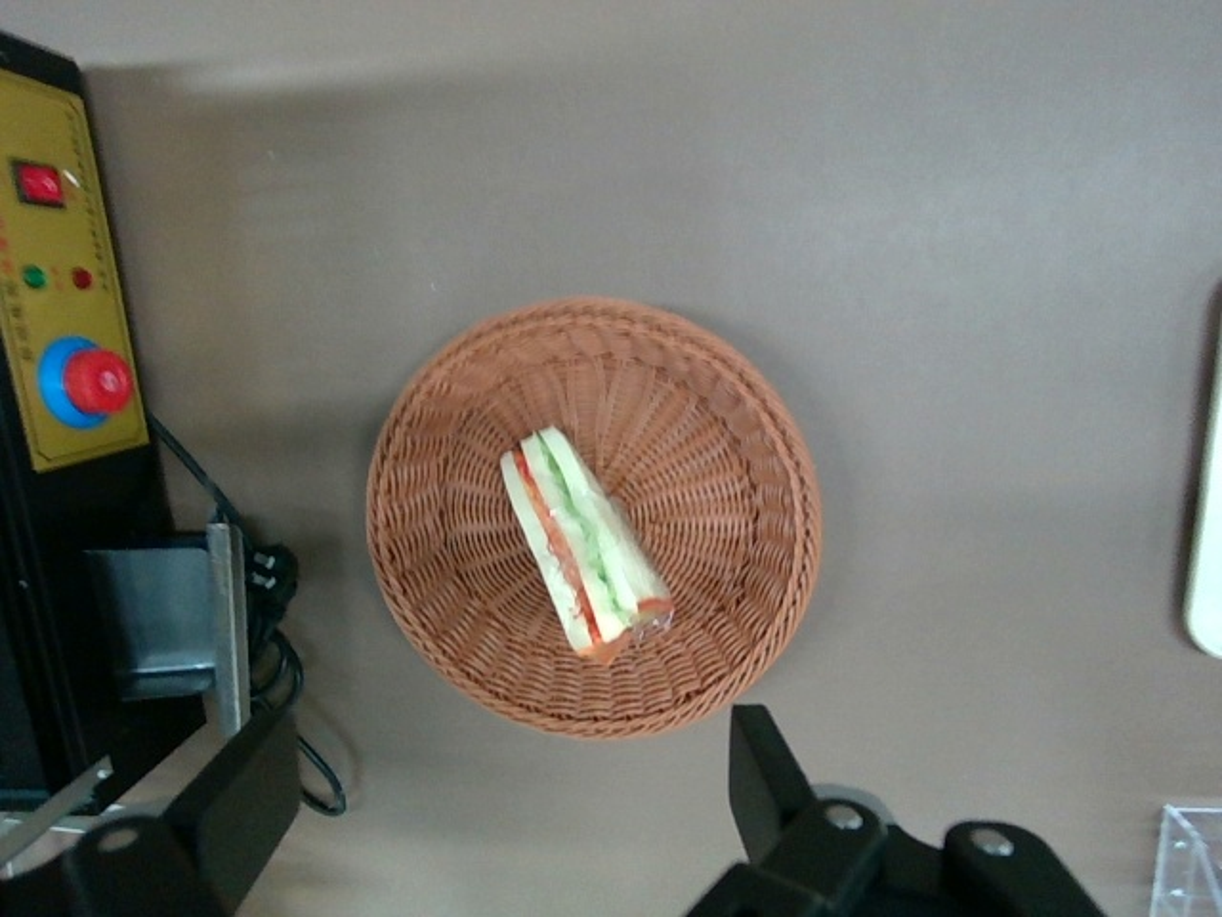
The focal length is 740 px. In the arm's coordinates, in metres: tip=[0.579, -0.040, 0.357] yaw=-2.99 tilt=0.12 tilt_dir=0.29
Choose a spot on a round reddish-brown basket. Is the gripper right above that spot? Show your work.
Round reddish-brown basket: pixel (726, 438)
Going straight down, the gripper lands at: (655, 454)
Offset right in the image ≈ 0.047 m
Offset up in the image ≈ 0.010 m
Image right, in the arm's axes = (cos(yaw), sin(yaw)) = (cos(-2.99), sin(-2.99)) = (-0.989, -0.151)
Image up, in the arm's axes = (-sin(yaw), cos(yaw)) = (0.151, -0.989)
Move = offset right × image right + offset up × image up = 0.047 × (-0.989, -0.151) + 0.010 × (0.151, -0.989) = (-0.045, -0.017) m
Target = tip + move = (0.579, -0.040) + (-0.045, -0.017) = (0.534, -0.057) m
Length of the move = √((-0.045)² + (-0.017)²) = 0.048 m
Lined up (within 0.02 m)? 0.048 ≥ 0.02, so no
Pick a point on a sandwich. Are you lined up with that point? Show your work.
Sandwich: pixel (583, 547)
Going straight down, the gripper lands at: (655, 454)
Offset right in the image ≈ -0.037 m
Offset up in the image ≈ -0.043 m
Image right, in the arm's axes = (cos(yaw), sin(yaw)) = (cos(-2.99), sin(-2.99)) = (-0.989, -0.151)
Image up, in the arm's axes = (-sin(yaw), cos(yaw)) = (0.151, -0.989)
Move = offset right × image right + offset up × image up = -0.037 × (-0.989, -0.151) + (-0.043) × (0.151, -0.989) = (0.030, 0.048) m
Target = tip + move = (0.579, -0.040) + (0.030, 0.048) = (0.609, 0.008) m
Length of the move = √(0.030² + 0.048²) = 0.057 m
Lined up (within 0.02 m)? 0.057 ≥ 0.02, so no
